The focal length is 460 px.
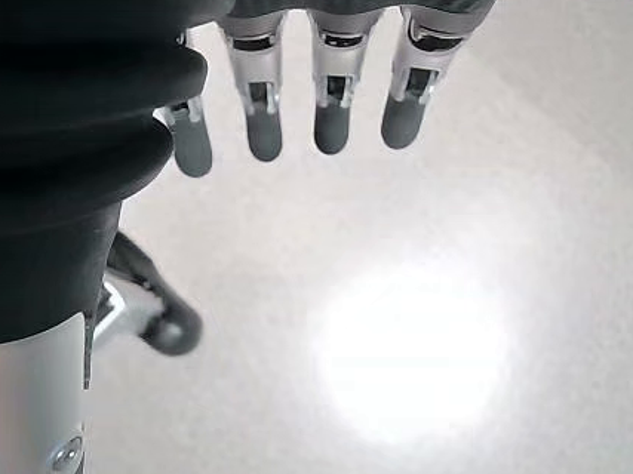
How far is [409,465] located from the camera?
52.2cm

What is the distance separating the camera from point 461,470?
0.529 meters

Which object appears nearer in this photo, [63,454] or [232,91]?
[63,454]

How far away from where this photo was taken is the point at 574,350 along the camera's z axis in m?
0.540

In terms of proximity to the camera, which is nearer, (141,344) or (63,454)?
(63,454)

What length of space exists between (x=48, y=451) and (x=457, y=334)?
0.504 meters

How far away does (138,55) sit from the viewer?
0.050 metres

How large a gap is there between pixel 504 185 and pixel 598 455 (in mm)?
327

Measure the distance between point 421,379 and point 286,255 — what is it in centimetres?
20.5

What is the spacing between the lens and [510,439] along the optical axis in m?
0.534

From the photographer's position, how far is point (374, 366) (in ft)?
1.699

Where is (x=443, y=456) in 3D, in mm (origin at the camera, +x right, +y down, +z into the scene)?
(142, 245, 526)

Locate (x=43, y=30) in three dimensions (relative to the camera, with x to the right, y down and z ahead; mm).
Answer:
(-26, -20, 42)

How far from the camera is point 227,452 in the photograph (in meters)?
0.504

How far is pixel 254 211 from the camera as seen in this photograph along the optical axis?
1.655 ft

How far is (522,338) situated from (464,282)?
0.093m

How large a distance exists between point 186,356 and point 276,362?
0.099 metres

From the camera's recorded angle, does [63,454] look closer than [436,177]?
Yes

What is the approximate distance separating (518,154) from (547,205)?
0.219ft

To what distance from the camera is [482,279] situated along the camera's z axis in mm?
526

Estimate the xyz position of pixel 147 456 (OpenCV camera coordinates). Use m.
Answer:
(-0.182, 0.236, 0.497)
